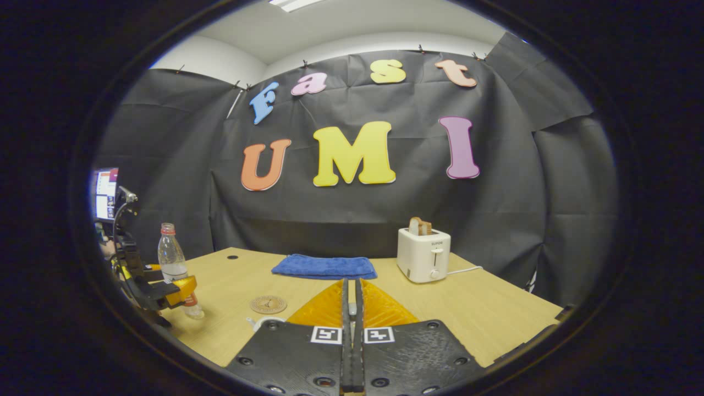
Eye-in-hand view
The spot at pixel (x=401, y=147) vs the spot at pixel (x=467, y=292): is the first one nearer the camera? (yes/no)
no

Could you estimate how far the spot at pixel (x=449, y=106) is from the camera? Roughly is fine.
23 inches

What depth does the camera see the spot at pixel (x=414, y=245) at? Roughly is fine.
19 inches

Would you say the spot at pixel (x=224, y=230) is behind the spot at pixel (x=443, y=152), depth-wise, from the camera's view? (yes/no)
yes

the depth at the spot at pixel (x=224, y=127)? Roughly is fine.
34 inches

